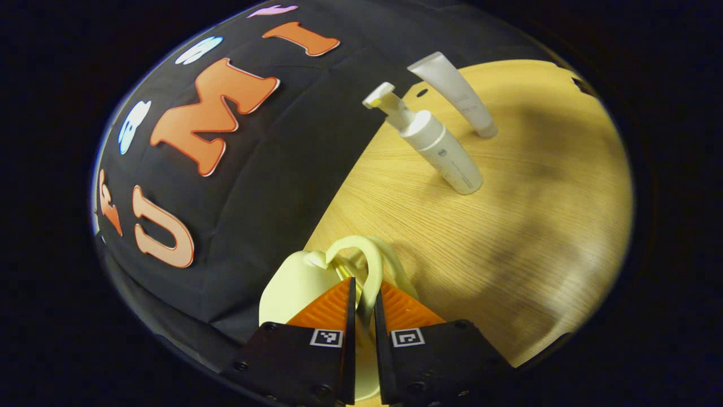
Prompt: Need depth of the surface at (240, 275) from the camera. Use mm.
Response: 575 mm

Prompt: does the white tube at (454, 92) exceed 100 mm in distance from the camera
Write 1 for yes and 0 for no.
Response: 1

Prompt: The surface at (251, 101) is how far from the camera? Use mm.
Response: 405 mm

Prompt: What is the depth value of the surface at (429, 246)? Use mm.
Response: 264 mm

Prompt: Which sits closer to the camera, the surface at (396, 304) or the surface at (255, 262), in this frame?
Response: The surface at (396, 304)

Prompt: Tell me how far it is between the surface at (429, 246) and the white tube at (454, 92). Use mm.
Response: 269 mm

